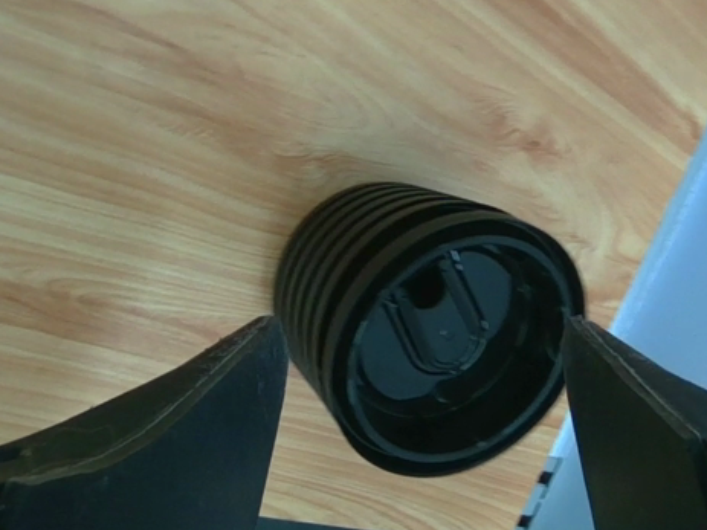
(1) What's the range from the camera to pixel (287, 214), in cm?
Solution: 26.4
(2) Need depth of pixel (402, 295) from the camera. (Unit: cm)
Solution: 21.5
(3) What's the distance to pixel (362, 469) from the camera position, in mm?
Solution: 315
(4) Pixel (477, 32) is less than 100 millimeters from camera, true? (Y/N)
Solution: N
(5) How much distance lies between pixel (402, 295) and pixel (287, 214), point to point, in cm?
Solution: 7.1
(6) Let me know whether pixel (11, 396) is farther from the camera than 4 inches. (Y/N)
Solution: Y
